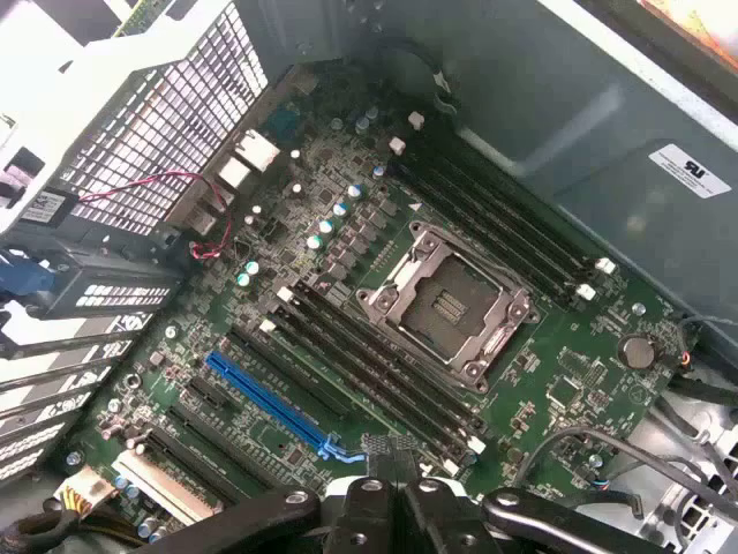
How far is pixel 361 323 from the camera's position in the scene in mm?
293

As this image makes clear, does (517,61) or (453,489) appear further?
(517,61)

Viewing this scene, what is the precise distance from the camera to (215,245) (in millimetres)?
295

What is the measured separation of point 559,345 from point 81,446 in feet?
1.009

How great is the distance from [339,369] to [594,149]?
7.62 inches

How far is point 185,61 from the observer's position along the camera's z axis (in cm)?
19.6

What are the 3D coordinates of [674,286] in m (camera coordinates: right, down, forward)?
(0.175, 0.003, 0.258)

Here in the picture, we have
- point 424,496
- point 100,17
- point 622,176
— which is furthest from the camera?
point 100,17

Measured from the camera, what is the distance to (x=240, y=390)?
0.954 feet

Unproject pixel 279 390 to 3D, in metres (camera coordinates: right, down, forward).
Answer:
(-0.057, 0.070, 0.292)

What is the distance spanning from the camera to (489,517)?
0.090 metres

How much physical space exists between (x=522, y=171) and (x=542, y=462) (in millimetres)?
188

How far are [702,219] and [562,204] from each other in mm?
98

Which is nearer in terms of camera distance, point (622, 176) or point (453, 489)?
point (453, 489)

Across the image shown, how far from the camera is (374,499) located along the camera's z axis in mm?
93

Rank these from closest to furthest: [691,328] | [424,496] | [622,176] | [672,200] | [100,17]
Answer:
[424,496] < [672,200] < [622,176] < [691,328] < [100,17]

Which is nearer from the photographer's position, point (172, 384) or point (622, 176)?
point (622, 176)

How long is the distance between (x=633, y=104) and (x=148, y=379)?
307 mm

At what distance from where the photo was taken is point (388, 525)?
8.2cm

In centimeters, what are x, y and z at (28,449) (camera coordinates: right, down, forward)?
(-18.9, 9.3, 25.0)

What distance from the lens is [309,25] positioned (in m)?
0.270

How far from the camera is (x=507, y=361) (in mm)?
291

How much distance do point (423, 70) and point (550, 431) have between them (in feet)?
0.782
